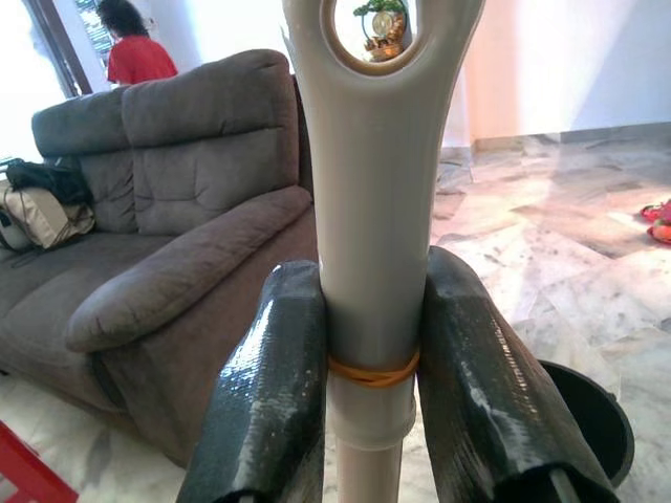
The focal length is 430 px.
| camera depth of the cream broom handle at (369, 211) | 2.7 inches |
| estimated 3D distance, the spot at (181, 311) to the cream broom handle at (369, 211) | 34.3 inches |
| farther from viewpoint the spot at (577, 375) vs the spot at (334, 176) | the spot at (577, 375) |
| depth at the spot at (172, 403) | 34.8 inches |
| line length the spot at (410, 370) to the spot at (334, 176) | 1.7 inches |
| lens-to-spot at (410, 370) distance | 3.4 inches |
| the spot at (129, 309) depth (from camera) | 31.9 inches |
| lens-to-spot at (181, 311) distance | 34.2 inches |
